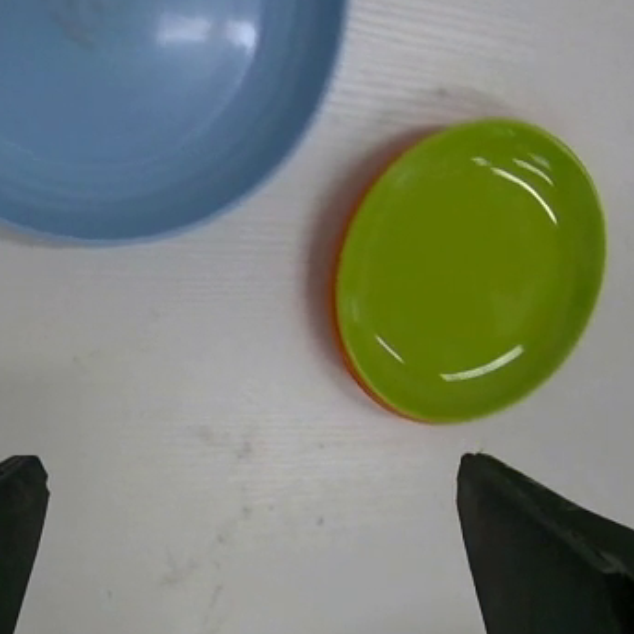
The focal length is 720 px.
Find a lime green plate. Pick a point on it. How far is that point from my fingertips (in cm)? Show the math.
Where the fingertips would meet: pixel (246, 470), depth ≈ 14.9 cm
Lime green plate: pixel (472, 260), depth ≈ 36.3 cm
Ahead = object depth - fingertip depth = 36.3 - 14.9 = 21.4 cm
Right of the fingertips ≈ 10.6 cm
Down from the fingertips ≈ -8.2 cm
Distance = sqrt(ahead^2 + right^2 + down^2) = sqrt(21.4^2 + 10.6^2 + (-8.2)^2) = 25.2 cm
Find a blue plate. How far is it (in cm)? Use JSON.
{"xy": [98, 91], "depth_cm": 28.0}
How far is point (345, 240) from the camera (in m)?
0.324
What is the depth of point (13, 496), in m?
0.132
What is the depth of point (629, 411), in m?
0.446
